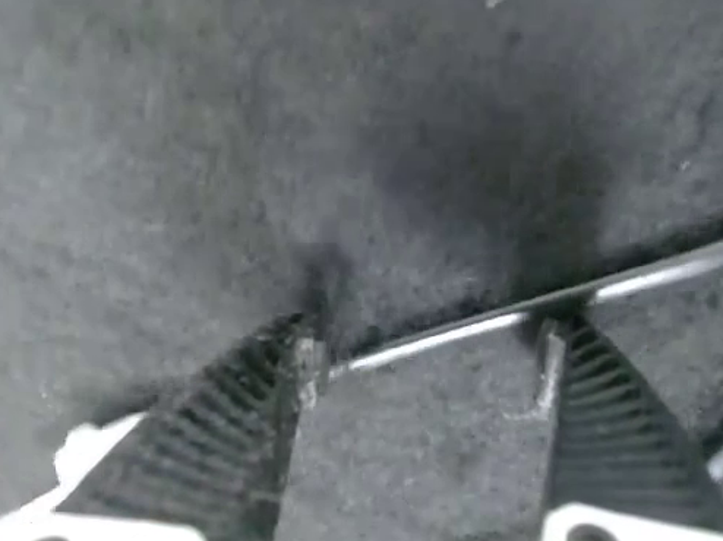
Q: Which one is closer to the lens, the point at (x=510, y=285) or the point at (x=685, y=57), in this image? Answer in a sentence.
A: The point at (x=685, y=57) is nearer the lens.
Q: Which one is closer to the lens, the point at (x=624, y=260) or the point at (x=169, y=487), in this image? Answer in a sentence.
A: The point at (x=169, y=487) is nearer the lens.
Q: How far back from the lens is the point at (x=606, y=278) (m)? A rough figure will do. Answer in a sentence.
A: It's roughly 0.12 m from the lens.
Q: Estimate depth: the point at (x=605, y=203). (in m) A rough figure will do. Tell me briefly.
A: 0.11 m or so.
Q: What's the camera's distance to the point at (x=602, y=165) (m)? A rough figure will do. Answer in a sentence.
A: It's roughly 0.10 m from the lens.
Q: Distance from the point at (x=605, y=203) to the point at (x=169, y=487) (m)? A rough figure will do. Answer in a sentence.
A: They're about 0.08 m apart.
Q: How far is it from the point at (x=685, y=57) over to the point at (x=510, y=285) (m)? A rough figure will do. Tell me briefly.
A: Approximately 0.05 m.
